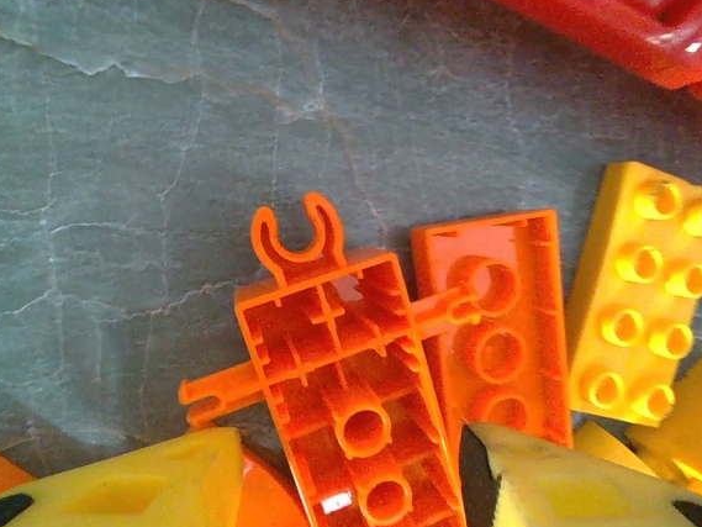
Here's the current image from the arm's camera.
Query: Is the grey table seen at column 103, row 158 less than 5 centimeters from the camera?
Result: no
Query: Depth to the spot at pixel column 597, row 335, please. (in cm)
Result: around 12.1 centimeters
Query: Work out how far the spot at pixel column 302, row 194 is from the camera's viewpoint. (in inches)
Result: around 4.3 inches
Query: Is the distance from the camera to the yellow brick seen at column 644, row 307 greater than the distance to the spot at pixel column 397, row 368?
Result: yes
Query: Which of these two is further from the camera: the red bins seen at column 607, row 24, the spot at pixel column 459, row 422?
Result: the spot at pixel column 459, row 422
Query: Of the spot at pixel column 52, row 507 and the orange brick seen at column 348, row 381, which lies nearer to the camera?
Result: the spot at pixel column 52, row 507
